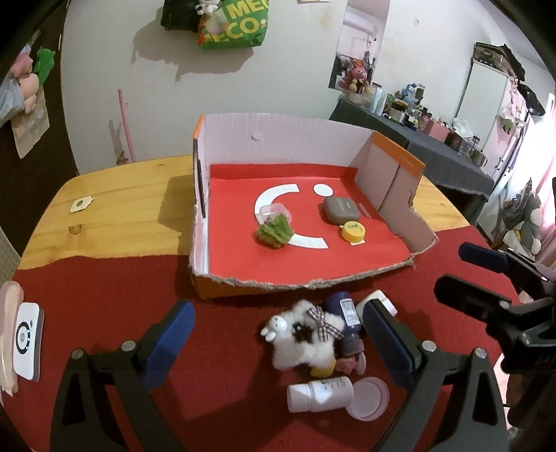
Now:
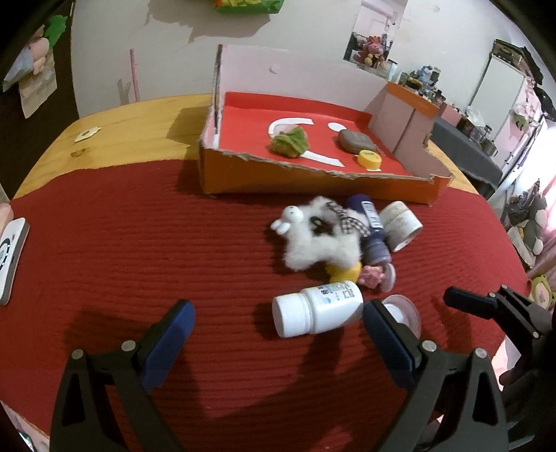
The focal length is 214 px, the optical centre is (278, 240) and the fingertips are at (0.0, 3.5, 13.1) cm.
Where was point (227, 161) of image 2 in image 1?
[217, 285]
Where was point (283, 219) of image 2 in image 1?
[269, 328]
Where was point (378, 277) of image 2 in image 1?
[352, 365]
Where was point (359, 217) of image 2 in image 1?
[335, 322]
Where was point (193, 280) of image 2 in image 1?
[202, 380]
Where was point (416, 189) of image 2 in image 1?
[396, 268]
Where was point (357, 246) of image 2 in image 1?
[331, 350]
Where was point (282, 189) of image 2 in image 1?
[268, 293]
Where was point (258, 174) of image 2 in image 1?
[245, 290]
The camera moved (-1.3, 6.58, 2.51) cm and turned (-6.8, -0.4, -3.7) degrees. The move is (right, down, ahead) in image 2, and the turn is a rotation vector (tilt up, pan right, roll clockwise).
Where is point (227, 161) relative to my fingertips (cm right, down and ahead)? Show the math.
Match in image 1: (217, 285)
Lens distortion: small
Corrected for the turn = (217, 285) rotated by (6.8, 0.4, 3.7) degrees = (218, 255)
Shift in y = 255 - 161 = 94 px
Pixels from centre = 255 - 240 = 15 px
Depth = (focal length × move down - pixels from centre × move ahead) / shift = (214 × 6.58 - 15 × 2.51) / 94 = (1408.12 - 37.65) / 94 = 1370.47 / 94 = 14.6 cm
Right of the camera ≈ -3.7 cm
Down from the camera ≈ -5.8 cm
Offset = (right, down, depth) - fingertips = (-3.7, -5.8, 14.6) - (0.0, 3.5, 13.1) = (-3.7, -9.3, 1.5) cm
Between the fingers? no
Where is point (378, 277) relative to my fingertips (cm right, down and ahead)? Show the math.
Match in image 1: (352, 365)
Lens distortion: too large to triangulate
Depth ≈ 13.3 cm
Right of the camera ≈ 6.8 cm
Down from the camera ≈ 2.5 cm
Offset = (right, down, depth) - fingertips = (6.8, 2.5, 13.3) - (0.0, 3.5, 13.1) = (6.8, -1.0, 0.2) cm
Between the fingers? no
